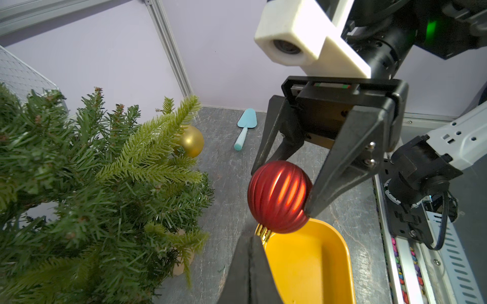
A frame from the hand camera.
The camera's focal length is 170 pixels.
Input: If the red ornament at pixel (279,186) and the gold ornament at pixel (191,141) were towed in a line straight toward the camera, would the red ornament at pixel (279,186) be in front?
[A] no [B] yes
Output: [B]
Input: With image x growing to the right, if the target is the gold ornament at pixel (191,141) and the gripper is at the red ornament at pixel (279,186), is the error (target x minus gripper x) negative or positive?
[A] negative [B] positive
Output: [A]
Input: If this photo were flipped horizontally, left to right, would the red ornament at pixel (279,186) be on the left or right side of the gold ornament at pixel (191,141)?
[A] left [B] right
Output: [A]
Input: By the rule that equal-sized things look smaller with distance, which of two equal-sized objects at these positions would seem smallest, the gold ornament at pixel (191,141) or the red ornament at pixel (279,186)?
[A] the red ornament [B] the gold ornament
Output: [B]
